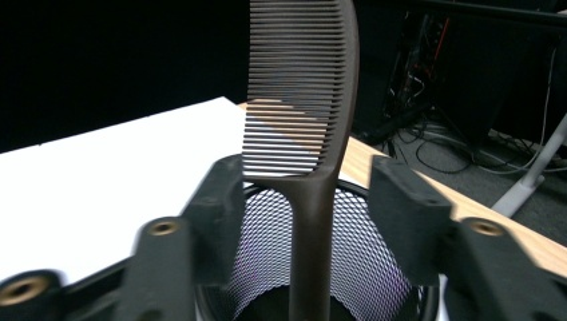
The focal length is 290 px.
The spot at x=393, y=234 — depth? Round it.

From where the picture was taken, the spot at x=393, y=234 is about 8 cm away.

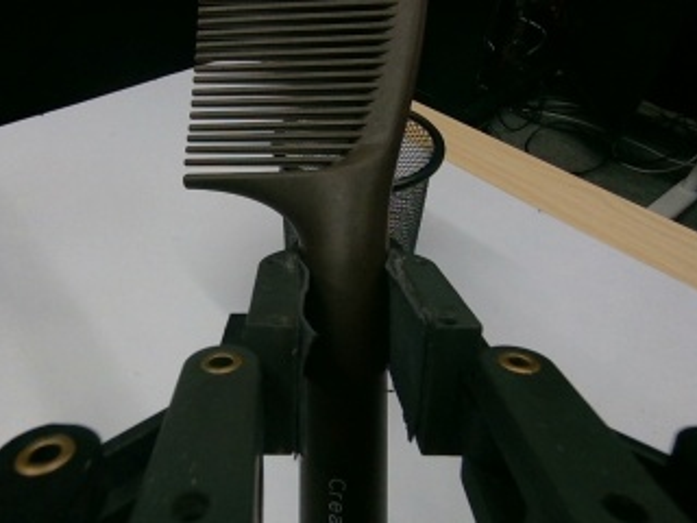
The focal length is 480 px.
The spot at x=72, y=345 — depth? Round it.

From where the picture was taken, the spot at x=72, y=345 is about 26 cm away.

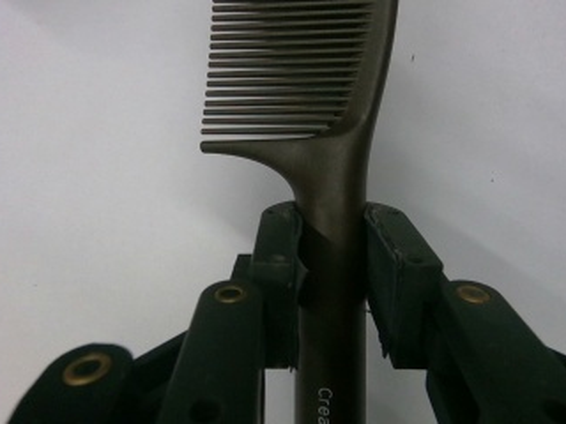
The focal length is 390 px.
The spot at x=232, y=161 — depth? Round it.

From where the picture was taken, the spot at x=232, y=161 is about 15 cm away.

